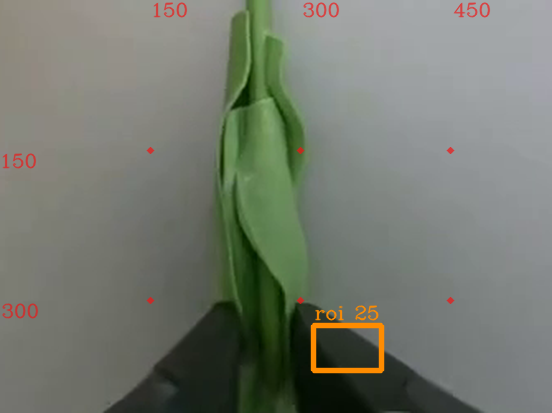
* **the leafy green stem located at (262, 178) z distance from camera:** 3.8 in
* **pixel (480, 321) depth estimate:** 4.2 in
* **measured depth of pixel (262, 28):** 4.0 in
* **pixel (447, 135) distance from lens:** 4.1 in
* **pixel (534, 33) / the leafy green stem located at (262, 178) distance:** 2.2 in
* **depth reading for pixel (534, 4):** 4.0 in
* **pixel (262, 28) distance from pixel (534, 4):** 1.9 in
